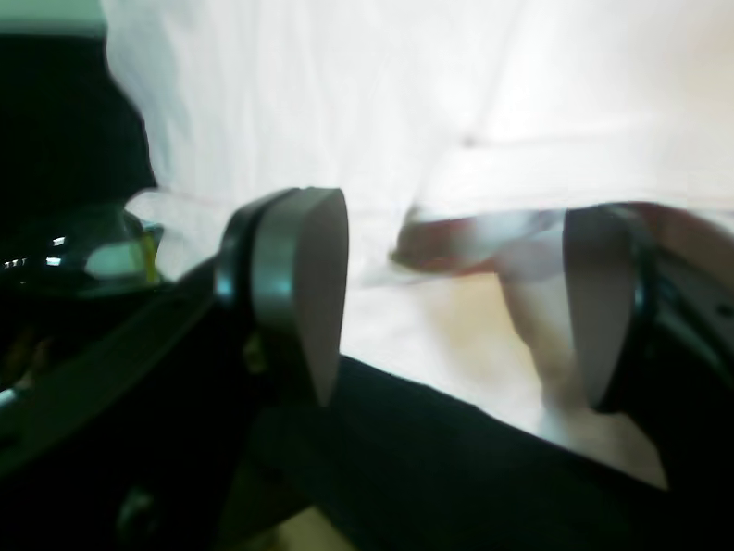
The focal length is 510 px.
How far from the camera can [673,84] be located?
0.095 meters

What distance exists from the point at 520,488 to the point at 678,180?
11.3 cm

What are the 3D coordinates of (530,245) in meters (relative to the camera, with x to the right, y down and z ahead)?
(0.047, -0.008, 0.140)

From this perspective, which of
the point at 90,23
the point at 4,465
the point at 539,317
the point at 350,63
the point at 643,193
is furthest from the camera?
the point at 90,23

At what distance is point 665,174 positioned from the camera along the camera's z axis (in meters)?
0.100

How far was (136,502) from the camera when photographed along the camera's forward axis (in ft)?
0.232

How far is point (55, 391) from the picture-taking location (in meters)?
0.070

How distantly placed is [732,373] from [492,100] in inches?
4.02

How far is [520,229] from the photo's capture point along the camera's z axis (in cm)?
14.0

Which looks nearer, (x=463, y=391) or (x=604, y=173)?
(x=604, y=173)

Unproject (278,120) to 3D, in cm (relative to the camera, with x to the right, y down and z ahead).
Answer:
(-4.3, -7.9, 26.9)

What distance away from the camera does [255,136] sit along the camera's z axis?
298 mm

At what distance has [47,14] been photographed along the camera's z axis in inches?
20.79

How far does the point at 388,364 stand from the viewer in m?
0.225

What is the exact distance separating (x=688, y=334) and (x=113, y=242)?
0.619m

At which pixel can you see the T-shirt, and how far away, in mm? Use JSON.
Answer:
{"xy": [598, 56], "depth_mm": 108}

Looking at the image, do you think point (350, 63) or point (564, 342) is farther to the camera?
point (350, 63)
